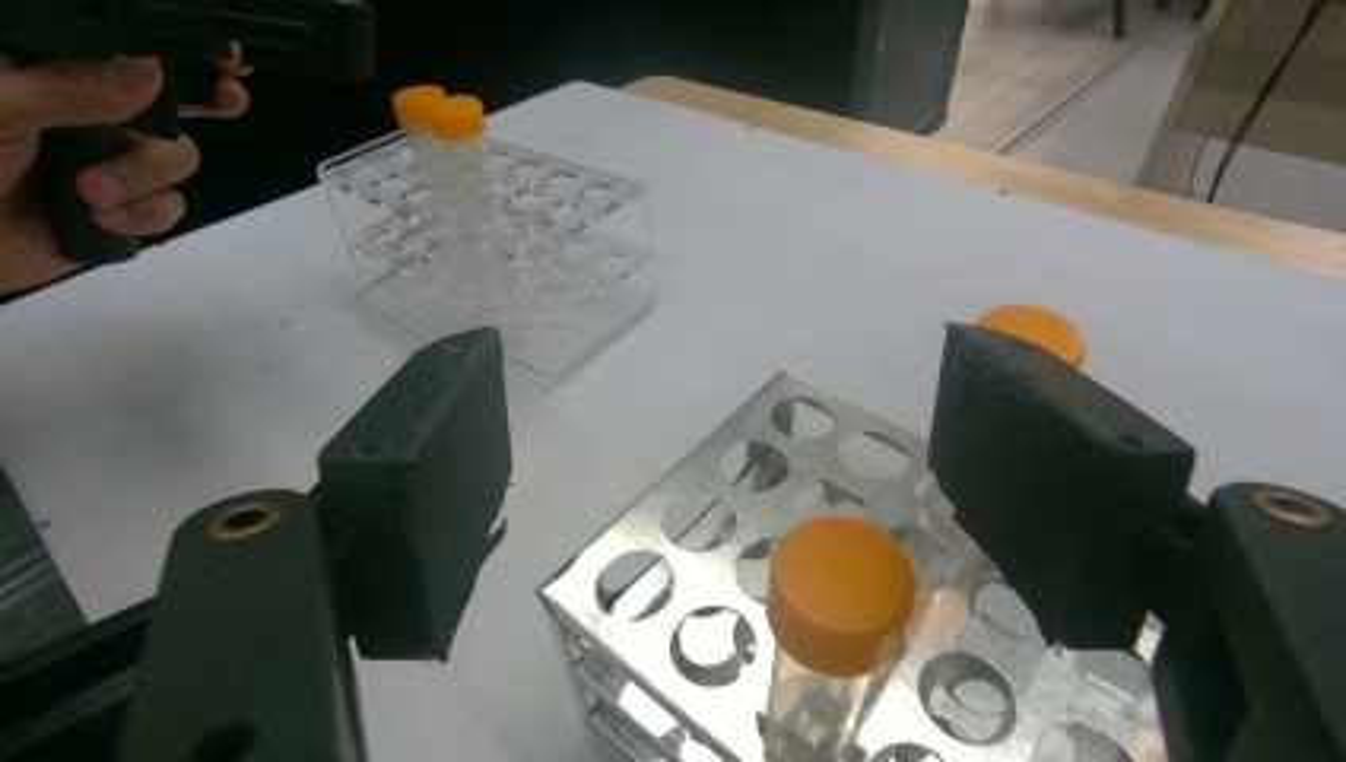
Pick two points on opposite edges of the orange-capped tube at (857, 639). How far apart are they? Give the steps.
Actual size ≈ 1.7 cm
Edges: (776, 636), (903, 642)
Size in pixels = sqrt((903 - 776)^2 + (642 - 636)^2) = 127 px
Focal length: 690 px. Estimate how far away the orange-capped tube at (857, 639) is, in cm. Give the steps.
Depth = focal length * actual size / size in pixels = 690 * 1.7 / 127 = 9.2 cm
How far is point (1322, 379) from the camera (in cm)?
30.5
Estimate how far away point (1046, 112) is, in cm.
231.8
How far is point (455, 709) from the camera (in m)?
0.215
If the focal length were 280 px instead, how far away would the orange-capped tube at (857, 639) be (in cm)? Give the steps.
Depth = focal length * actual size / size in pixels = 280 * 1.7 / 127 = 3.7 cm
